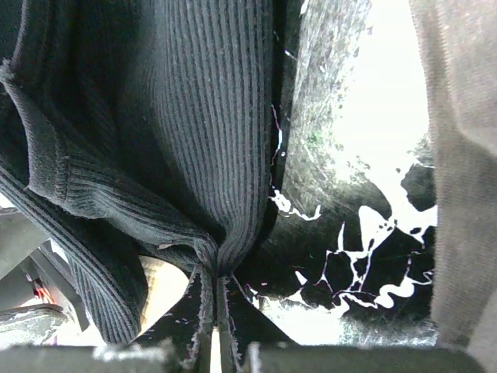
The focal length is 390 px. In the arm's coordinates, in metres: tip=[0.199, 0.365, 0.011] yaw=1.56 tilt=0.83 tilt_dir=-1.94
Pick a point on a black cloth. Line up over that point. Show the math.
Black cloth: pixel (108, 102)
Where the gripper would land: (223, 271)
Error right in the image: about -0.036 m
Error up in the image: about 0.062 m
Image right, in the arm's axes = (cos(yaw), sin(yaw)) = (cos(1.56), sin(1.56)) = (0.011, 1.000)
Image up, in the arm's axes = (-sin(yaw), cos(yaw)) = (-1.000, 0.011)
Move = error right * image right + error up * image up = -0.036 * (0.011, 1.000) + 0.062 * (-1.000, 0.011) = (-0.062, -0.035) m
Goal = tip + move = (0.199, 0.365) + (-0.062, -0.035) = (0.137, 0.330) m
Distance to move = sqrt((-0.062)^2 + (-0.035)^2) = 0.071 m
Lined up before moving (within 0.02 m)? 0.071 >= 0.02, so no
